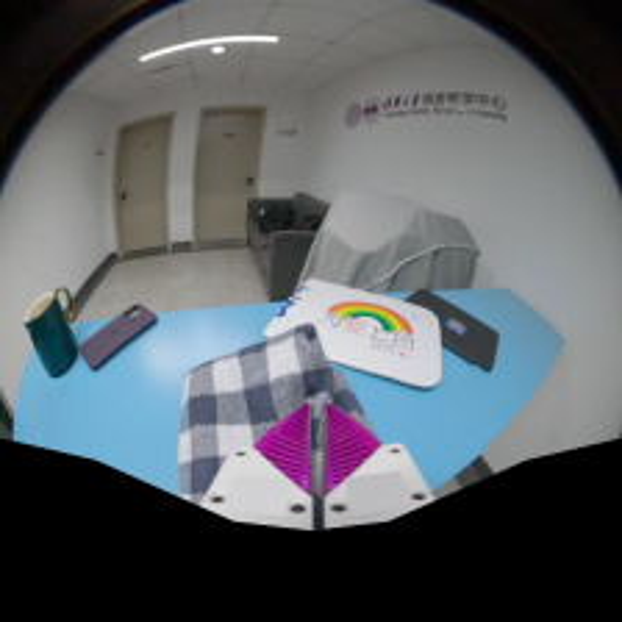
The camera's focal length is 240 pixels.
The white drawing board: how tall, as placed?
2.1cm
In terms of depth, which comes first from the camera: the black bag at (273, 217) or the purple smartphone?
The purple smartphone
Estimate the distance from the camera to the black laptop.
43.1cm
